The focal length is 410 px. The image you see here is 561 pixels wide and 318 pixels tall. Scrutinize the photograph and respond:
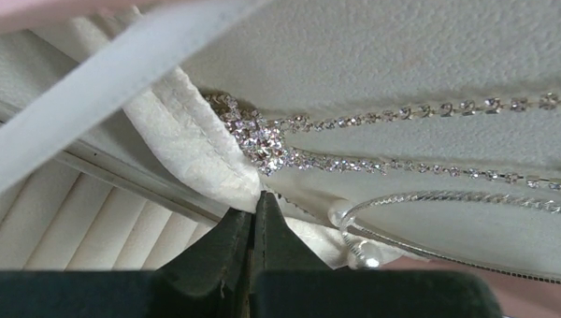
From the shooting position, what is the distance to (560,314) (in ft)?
0.576

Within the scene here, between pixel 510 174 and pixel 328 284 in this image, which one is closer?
pixel 328 284

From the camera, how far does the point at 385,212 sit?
0.527 ft

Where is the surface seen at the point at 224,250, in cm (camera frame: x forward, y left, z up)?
(9.0, 1.2, -2.0)

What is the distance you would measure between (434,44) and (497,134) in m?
0.032

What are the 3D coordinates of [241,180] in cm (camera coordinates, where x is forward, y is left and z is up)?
(12.9, 1.2, -0.7)

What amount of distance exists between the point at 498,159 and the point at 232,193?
0.245 feet

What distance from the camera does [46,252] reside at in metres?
0.199

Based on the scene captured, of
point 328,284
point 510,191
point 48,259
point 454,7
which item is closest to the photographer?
point 328,284

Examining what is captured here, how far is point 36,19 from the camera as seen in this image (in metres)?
0.072

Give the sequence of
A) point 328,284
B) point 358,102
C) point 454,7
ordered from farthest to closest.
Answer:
point 358,102 → point 454,7 → point 328,284

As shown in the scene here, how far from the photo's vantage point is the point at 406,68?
0.074 meters

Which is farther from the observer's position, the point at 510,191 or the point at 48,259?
the point at 48,259

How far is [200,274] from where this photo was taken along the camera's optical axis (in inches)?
2.96

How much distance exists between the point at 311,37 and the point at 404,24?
0.055ft

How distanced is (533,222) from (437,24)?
9.4 centimetres

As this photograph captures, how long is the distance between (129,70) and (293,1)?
0.091 ft

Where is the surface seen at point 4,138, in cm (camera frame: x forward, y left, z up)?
(6.9, 4.8, 0.3)

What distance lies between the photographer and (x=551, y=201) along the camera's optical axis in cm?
10.8

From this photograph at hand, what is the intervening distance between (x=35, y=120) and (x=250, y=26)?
40 mm

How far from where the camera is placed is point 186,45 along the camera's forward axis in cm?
5.9

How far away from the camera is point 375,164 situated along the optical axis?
0.119m
